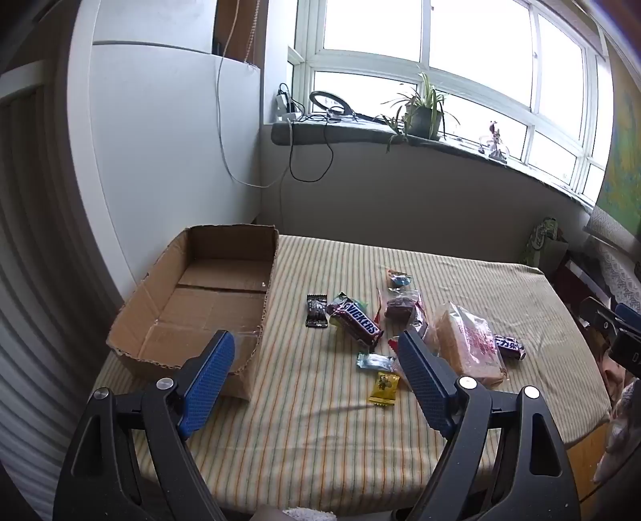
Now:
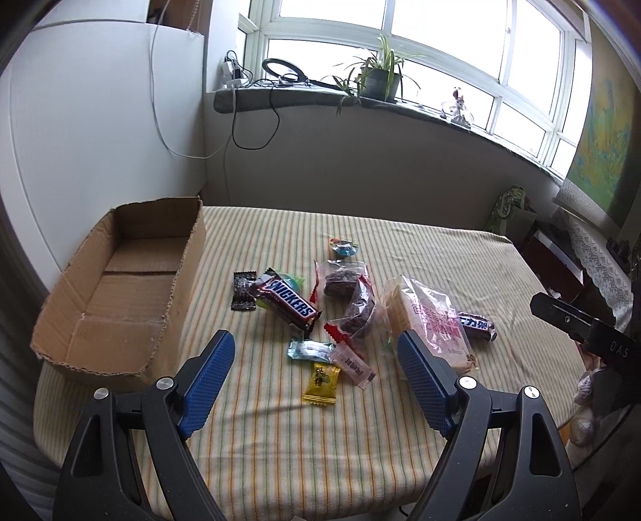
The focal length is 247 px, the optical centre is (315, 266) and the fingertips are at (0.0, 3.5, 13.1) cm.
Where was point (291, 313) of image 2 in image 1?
[361, 330]
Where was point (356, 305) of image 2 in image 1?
[413, 326]
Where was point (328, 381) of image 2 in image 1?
[390, 386]
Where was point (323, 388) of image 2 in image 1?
[385, 391]
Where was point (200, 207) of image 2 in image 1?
[277, 235]
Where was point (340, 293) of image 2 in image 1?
[398, 316]
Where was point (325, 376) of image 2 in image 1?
[388, 382]
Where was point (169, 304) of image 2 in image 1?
[262, 319]
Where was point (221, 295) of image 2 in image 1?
[296, 313]
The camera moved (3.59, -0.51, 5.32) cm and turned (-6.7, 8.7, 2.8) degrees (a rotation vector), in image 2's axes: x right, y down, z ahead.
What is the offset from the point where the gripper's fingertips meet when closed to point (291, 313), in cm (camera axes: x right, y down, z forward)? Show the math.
Same point in image 1: (361, 330)
Lens distortion: small
With the camera's turn undone = (361, 330) rotated by (6.7, -8.7, -2.8) degrees = (325, 298)
Parallax in x = 325 − 291 = 34 px
Pixels from centre = 325 − 315 = 10 px
Depth = (focal length × move right − pixels from centre × move ahead) ÷ parallax = (247 × 3.59 − 10 × 5.32) ÷ 34 = (886.73 − 53.2) ÷ 34 = 833.53 ÷ 34 = 24.5 cm
Right of the camera = (x − centre x) × depth ÷ focal length = (291 − 315) × 24.5 ÷ 247 = -2.4 cm
Down from the camera = (y − centre y) × depth ÷ focal length = (313 − 266) × 24.5 ÷ 247 = 4.7 cm
From the fingertips = (right, down, depth) − fingertips = (-2.4, 4.7, 24.5) − (0.0, 3.5, 13.1) = (-2.4, 1.2, 11.4) cm
Between the fingers? no
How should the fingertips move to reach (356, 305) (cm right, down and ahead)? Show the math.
Same point in image 1: (413, 326)
Lens distortion: too large to triangulate
Depth by eye ≈ 24.1 cm
Right of the camera ≈ 4.0 cm
Down from the camera ≈ 4.0 cm
From the fingertips = (right, down, depth) − fingertips = (4.0, 4.0, 24.1) − (0.0, 3.5, 13.1) = (4.0, 0.5, 11.0) cm
Between the fingers? no
